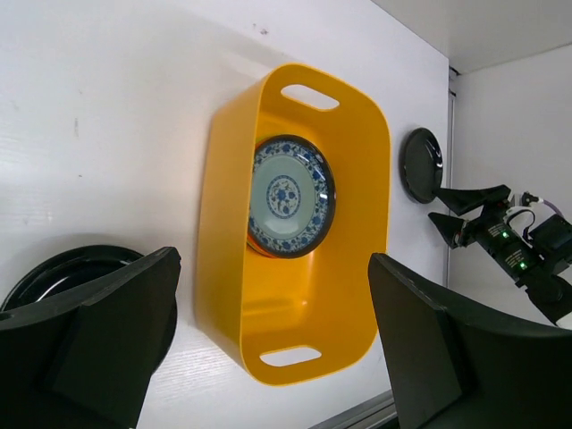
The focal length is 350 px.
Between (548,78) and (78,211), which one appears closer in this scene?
(78,211)

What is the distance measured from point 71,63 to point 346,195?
34.0 centimetres

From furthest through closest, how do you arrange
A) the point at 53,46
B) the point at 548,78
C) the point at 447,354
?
the point at 548,78 > the point at 53,46 > the point at 447,354

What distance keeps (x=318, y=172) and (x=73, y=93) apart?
0.933ft

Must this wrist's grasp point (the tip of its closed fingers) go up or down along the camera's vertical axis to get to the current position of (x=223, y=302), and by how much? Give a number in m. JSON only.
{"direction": "down", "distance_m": 0.061}

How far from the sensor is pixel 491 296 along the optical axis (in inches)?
31.37

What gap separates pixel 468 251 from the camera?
0.84 m

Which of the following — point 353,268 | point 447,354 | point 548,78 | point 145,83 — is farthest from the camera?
point 548,78

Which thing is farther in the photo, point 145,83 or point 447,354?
point 145,83

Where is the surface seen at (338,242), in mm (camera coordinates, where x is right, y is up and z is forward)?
(72, -34, 486)

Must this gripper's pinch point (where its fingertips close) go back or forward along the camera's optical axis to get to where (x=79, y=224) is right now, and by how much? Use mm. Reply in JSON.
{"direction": "forward", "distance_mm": 170}

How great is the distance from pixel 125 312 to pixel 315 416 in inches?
19.99

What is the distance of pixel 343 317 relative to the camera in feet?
1.51

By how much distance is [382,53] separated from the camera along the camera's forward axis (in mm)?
620

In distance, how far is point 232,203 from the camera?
0.32 metres

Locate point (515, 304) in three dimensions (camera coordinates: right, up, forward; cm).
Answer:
(50.1, -18.9, 76.0)

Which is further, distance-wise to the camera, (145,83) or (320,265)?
(320,265)

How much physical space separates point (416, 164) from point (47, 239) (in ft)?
2.01

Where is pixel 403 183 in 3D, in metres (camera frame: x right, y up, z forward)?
(0.225, 0.065, 0.670)

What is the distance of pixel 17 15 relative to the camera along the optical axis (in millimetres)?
288

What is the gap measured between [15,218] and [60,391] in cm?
28.0

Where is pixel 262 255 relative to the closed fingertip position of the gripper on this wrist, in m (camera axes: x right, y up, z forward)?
(-0.023, -0.029, 0.280)

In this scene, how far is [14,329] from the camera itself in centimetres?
6.3

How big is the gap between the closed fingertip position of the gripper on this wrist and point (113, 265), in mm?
237

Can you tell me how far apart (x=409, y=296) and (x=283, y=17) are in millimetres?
476

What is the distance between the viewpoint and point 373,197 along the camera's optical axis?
1.475 ft

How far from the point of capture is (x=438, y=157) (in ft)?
2.38
